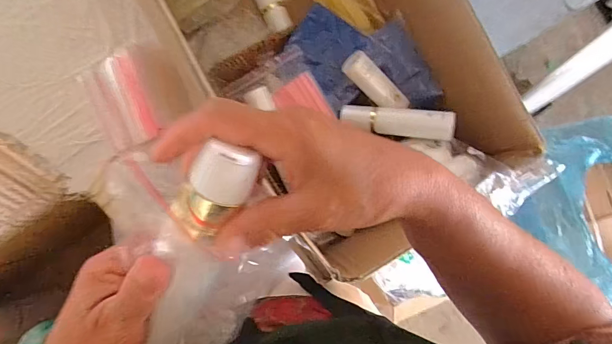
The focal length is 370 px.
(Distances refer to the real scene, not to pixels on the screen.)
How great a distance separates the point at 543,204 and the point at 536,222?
0.134 feet

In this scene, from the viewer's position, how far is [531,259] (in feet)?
0.77

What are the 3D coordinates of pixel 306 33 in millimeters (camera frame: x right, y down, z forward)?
(0, -223, 591)

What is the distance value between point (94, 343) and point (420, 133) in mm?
469

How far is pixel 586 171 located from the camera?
2.491 ft

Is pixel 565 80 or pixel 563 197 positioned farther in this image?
pixel 565 80

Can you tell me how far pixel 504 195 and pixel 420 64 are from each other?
10.39 inches

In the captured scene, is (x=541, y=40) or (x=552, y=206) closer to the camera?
(x=552, y=206)

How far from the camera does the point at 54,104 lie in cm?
59.9

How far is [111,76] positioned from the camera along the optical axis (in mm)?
597

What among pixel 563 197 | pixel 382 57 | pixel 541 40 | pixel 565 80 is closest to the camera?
pixel 382 57

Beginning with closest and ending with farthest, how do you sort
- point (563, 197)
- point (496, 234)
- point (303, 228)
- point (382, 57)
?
1. point (303, 228)
2. point (496, 234)
3. point (382, 57)
4. point (563, 197)

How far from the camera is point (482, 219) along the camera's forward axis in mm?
219

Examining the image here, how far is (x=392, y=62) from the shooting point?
0.61 metres

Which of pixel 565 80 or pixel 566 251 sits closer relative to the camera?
pixel 566 251

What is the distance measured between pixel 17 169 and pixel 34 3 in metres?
0.47

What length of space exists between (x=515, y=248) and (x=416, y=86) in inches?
16.89

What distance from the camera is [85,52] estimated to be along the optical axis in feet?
2.02

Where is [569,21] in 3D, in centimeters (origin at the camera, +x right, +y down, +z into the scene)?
(94.8, -54.2, 131.9)

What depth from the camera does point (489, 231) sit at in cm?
22.0

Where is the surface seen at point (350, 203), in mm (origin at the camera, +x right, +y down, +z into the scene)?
(23, 16, 186)

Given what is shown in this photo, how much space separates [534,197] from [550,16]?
13.91 inches

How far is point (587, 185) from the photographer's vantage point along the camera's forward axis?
76.6 cm
